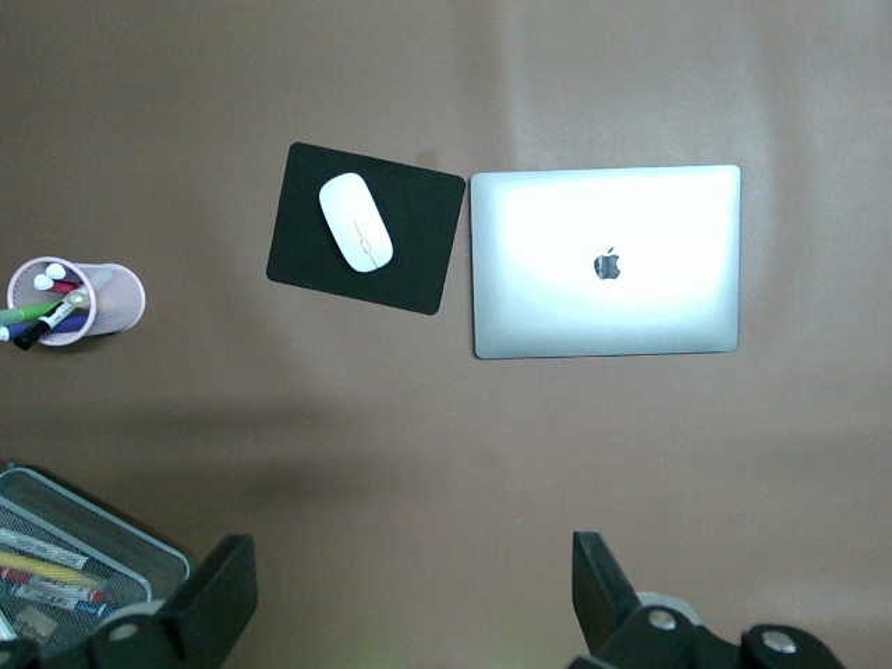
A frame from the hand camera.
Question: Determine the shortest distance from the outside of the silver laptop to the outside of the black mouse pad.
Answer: ~0.010 m

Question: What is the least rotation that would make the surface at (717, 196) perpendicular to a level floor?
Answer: ~89 degrees

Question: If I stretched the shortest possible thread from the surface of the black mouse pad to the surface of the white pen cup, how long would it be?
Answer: ~0.147 m

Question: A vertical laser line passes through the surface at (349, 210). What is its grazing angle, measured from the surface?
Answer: ~83 degrees

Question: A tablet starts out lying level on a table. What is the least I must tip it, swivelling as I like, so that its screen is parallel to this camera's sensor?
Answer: ~6 degrees

